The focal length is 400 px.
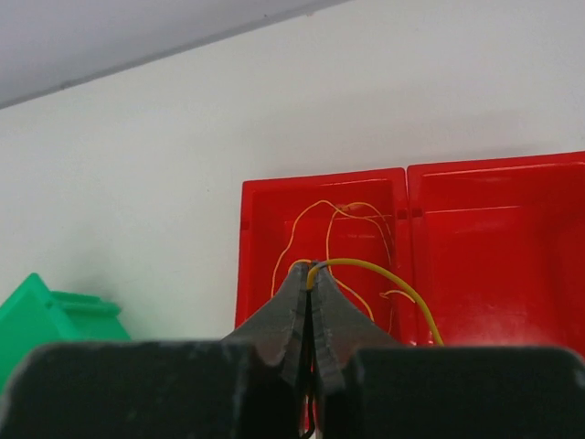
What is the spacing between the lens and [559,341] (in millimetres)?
278

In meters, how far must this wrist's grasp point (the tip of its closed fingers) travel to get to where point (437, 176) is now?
0.154

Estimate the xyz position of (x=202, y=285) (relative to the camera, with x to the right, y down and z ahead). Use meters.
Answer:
(-0.083, 0.062, 0.373)

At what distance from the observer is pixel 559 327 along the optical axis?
0.920ft

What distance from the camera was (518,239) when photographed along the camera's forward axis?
306mm

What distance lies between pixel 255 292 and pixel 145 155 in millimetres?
239

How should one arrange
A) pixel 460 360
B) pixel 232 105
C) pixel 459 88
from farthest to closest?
pixel 232 105, pixel 459 88, pixel 460 360

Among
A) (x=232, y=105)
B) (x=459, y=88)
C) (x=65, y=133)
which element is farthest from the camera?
(x=65, y=133)

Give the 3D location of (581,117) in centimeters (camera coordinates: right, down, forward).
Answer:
(24.9, -8.8, 32.4)

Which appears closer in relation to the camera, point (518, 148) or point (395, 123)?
point (518, 148)

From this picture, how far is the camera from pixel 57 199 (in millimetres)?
452

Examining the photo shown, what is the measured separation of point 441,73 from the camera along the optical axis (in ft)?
1.220

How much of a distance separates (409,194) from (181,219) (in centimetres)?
23.5

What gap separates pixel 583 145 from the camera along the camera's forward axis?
31.7 centimetres

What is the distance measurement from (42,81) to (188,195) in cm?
27.4

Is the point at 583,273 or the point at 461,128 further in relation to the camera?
the point at 461,128

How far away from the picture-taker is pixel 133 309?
0.385 metres

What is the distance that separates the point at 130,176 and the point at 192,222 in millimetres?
98

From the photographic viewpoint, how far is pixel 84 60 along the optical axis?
0.486 meters

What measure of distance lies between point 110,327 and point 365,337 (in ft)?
1.121

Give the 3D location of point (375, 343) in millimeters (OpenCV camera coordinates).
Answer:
(16, 23, 73)

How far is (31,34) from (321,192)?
386 millimetres

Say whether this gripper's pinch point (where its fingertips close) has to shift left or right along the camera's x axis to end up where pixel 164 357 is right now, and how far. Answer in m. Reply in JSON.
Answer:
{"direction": "left", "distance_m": 0.018}

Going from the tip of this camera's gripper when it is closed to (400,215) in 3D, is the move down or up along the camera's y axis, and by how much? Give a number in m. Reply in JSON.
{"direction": "up", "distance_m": 0.022}

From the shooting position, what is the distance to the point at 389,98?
37.9 cm

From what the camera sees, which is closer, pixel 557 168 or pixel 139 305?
pixel 557 168

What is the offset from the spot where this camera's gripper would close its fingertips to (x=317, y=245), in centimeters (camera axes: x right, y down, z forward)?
(1.5, 0.3, 18.9)
